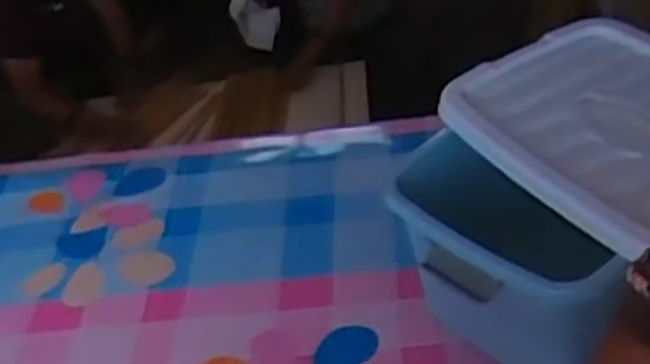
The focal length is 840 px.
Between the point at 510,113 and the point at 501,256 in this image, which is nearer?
the point at 501,256

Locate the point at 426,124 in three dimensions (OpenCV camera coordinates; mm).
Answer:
(153, -87, 1269)

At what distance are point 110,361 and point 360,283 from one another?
1.138 feet

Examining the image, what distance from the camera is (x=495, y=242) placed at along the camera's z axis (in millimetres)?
831

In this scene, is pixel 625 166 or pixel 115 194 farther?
pixel 115 194

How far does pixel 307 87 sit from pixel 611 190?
4.401 ft

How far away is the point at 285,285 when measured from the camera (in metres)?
1.134

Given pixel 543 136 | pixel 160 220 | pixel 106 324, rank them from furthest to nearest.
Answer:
pixel 160 220, pixel 106 324, pixel 543 136

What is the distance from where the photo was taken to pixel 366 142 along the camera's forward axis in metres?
1.305

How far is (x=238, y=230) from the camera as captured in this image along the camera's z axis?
4.036ft

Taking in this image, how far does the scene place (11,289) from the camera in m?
1.265

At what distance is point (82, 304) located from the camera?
45.93 inches

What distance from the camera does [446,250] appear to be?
2.883 feet

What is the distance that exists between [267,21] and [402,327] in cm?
115.2

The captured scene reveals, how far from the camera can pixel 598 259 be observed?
2.583 feet

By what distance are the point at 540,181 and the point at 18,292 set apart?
2.602 ft

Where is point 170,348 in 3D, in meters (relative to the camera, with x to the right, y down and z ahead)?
(-0.203, 0.219, 1.116)

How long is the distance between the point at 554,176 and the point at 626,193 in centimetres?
7.4

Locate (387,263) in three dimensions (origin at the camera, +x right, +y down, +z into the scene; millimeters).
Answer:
(86, 113, 1157)

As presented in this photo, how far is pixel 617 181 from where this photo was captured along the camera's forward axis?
849mm

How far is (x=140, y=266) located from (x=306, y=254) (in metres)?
0.232

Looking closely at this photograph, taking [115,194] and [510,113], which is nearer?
[510,113]

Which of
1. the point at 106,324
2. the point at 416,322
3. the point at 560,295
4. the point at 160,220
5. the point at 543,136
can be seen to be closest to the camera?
the point at 560,295
